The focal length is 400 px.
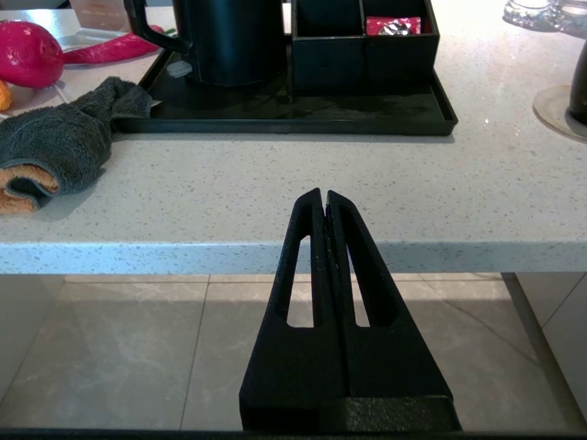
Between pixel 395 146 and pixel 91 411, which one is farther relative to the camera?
pixel 91 411

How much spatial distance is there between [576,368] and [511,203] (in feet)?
3.369

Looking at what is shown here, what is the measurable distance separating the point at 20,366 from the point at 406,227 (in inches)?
56.82

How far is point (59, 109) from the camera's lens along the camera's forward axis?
0.371 m

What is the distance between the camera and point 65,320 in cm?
139.0

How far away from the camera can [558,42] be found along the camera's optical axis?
0.587m

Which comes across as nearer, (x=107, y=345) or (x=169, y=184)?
(x=169, y=184)

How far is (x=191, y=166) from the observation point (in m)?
0.394

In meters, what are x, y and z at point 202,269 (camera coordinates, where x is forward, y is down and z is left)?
(0.334, 0.041, 0.076)

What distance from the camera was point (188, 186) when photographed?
14.62 inches

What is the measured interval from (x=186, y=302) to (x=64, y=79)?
101.4 cm

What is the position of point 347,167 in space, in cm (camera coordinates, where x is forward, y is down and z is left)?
(38.5, -5.1, -5.2)

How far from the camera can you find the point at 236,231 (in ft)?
1.083

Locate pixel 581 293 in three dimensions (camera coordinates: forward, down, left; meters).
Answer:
(1.053, 0.195, -0.767)

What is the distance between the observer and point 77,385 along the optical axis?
4.026 feet

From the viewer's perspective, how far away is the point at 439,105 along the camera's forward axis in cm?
45.0

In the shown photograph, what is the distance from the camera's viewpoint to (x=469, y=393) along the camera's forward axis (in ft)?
3.757

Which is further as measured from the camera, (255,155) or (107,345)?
(107,345)

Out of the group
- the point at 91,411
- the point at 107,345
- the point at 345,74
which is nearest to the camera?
the point at 345,74

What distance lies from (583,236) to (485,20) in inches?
19.10

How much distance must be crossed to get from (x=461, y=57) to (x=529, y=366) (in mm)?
1047

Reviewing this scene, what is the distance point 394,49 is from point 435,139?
11.9 cm

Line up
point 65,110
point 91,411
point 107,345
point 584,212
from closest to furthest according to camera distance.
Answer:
1. point 584,212
2. point 65,110
3. point 91,411
4. point 107,345
